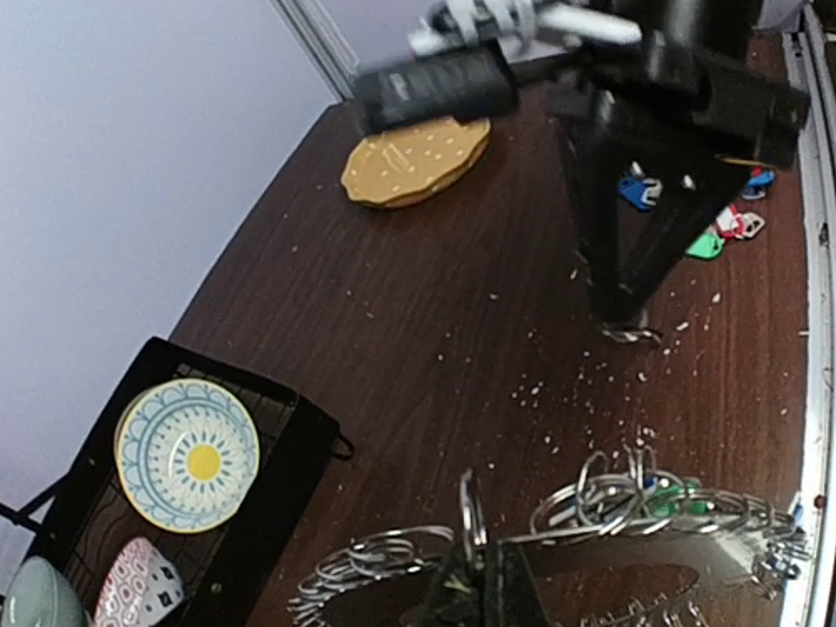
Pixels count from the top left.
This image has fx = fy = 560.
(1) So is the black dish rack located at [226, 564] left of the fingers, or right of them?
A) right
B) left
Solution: B
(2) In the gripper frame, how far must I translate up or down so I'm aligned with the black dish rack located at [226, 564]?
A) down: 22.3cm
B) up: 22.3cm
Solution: A
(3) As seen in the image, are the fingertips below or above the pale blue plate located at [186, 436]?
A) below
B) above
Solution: A
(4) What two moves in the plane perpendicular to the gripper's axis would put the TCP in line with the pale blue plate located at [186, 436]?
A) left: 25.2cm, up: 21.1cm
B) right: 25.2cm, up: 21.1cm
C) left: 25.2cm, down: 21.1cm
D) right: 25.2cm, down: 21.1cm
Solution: C
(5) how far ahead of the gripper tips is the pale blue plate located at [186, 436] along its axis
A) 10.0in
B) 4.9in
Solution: A
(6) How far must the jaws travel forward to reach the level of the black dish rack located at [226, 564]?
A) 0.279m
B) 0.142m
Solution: B
